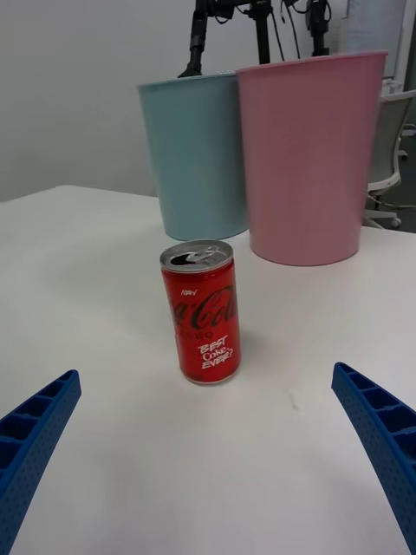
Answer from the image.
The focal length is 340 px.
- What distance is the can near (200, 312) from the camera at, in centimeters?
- 23.3 centimeters
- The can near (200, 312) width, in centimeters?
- 4.7 centimeters
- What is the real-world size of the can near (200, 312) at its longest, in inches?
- 4.3 inches
